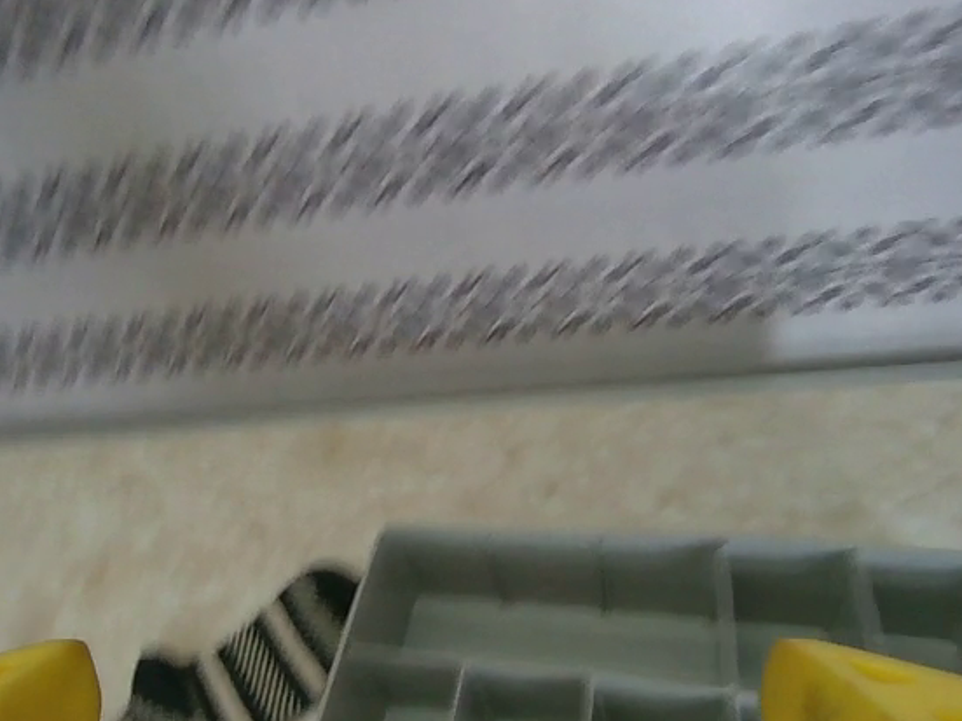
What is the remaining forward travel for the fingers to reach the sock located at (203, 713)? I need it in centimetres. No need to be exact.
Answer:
24
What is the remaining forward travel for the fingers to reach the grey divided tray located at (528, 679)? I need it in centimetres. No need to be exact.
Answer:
17
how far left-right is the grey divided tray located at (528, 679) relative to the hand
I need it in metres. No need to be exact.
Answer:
right 0.05
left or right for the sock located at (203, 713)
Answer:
left
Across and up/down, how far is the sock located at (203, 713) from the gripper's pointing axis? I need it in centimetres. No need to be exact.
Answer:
left 14, down 28
